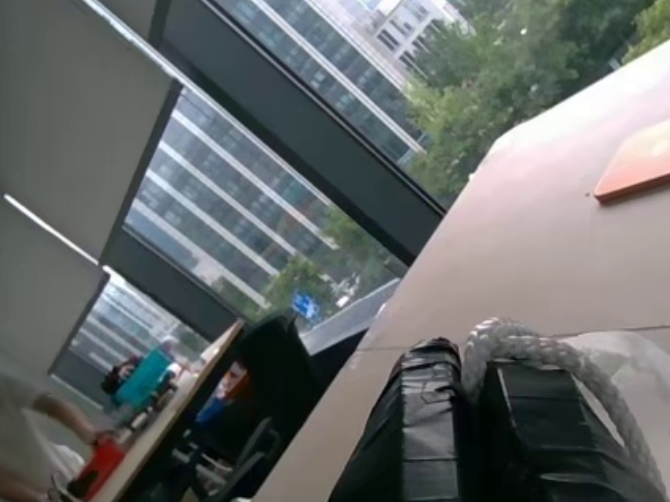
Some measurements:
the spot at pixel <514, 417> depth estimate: 0.07 m
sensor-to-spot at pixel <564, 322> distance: 0.39 m
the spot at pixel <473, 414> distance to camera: 0.08 m
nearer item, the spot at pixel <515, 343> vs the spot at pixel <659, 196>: The spot at pixel <515, 343>
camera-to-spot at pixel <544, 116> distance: 0.72 m
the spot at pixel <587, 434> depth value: 0.06 m
